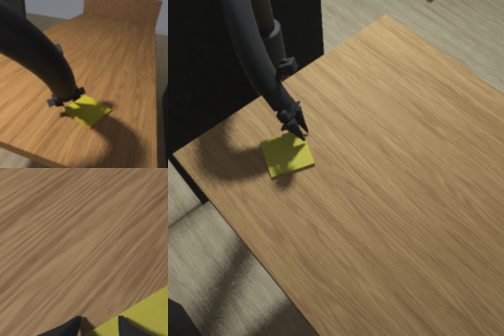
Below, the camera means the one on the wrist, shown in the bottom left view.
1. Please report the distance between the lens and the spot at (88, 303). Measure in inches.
Around 7.1 in.
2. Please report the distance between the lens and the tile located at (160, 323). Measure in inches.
Around 6.9 in.
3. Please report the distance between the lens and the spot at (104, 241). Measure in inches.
Around 8.2 in.
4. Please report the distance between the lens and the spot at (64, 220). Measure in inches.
Around 8.3 in.
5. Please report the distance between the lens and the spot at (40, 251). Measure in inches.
Around 7.6 in.
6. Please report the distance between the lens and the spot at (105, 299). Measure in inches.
Around 7.3 in.
